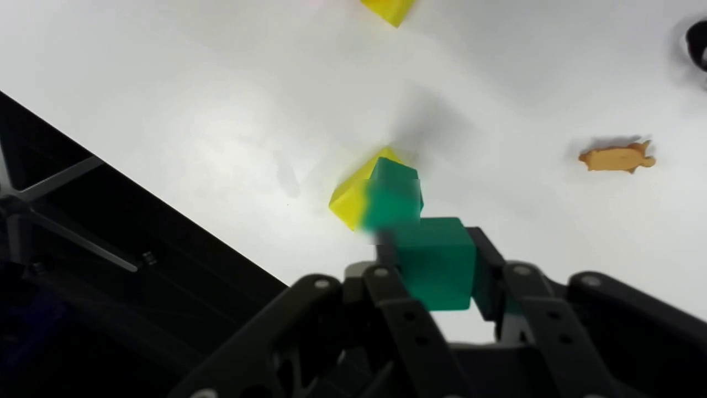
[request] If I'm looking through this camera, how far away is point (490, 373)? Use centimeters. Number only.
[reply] 8.7
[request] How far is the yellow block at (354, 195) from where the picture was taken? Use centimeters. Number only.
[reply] 29.8
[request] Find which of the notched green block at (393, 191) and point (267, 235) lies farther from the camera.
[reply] point (267, 235)
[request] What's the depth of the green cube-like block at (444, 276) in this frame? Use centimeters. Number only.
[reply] 15.1
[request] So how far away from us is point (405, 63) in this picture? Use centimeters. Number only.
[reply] 28.6
